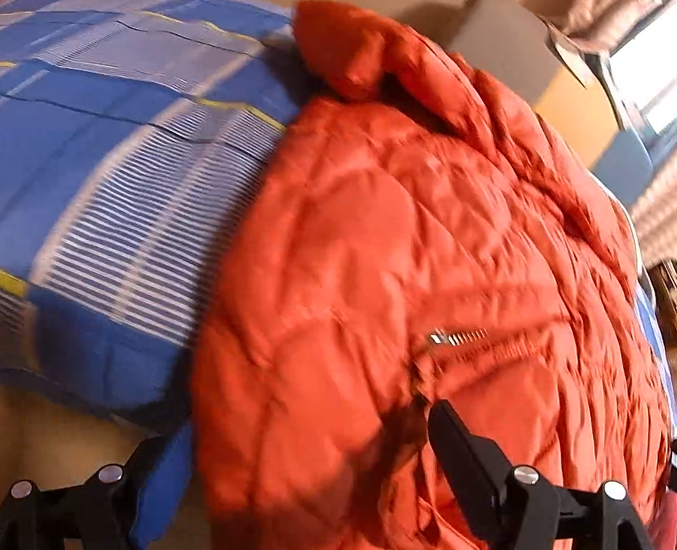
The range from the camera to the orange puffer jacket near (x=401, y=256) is 12.6 cm.
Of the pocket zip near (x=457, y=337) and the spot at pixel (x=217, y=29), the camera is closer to the pocket zip near (x=457, y=337).
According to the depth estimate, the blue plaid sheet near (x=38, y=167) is 10.2 cm from the camera.
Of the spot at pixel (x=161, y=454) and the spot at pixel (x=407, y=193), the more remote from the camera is the spot at pixel (x=407, y=193).
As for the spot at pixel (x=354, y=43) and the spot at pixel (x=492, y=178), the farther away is the spot at pixel (x=492, y=178).
